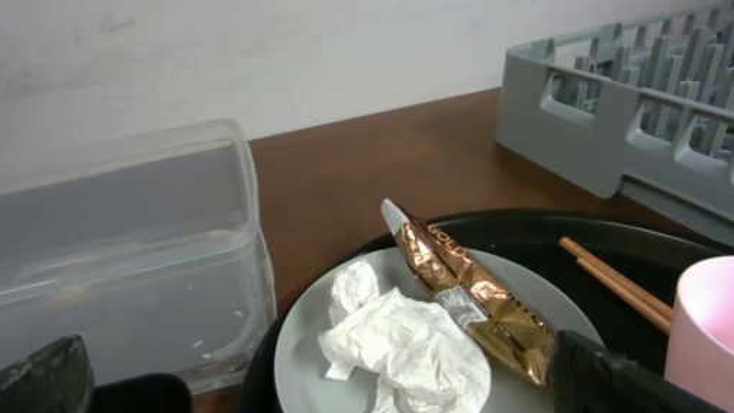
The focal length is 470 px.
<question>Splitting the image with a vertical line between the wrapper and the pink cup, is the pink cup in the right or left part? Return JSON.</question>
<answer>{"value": "right"}</answer>
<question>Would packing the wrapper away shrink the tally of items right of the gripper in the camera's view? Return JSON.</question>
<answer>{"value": "yes"}</answer>
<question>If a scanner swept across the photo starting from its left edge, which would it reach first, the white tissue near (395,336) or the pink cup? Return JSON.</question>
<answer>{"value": "the white tissue"}</answer>
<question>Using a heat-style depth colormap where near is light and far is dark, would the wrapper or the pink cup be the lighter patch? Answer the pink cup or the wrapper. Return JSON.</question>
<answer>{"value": "the pink cup"}</answer>
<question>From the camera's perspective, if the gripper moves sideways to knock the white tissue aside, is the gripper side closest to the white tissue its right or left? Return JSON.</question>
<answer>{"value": "right"}</answer>
